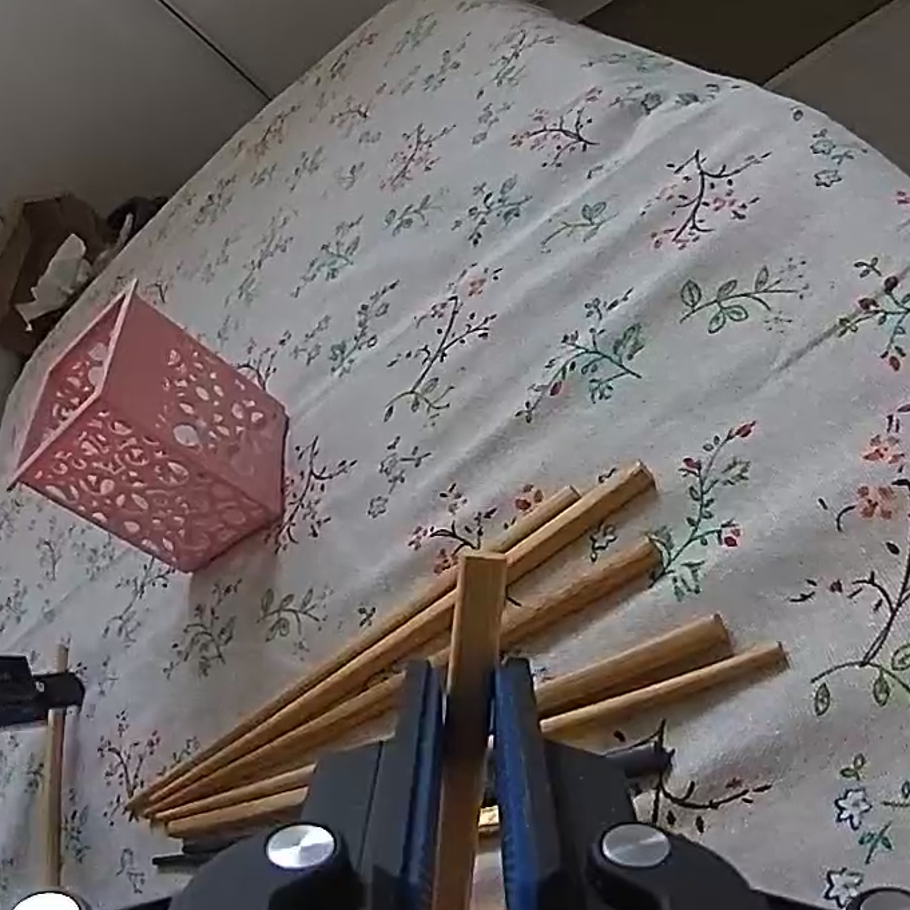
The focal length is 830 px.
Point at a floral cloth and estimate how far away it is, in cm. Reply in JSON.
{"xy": [508, 251], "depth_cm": 33.8}
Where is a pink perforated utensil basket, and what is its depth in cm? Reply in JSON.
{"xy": [151, 438], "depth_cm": 30.4}
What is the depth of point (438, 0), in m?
0.537
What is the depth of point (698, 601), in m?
0.207
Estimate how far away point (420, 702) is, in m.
0.108
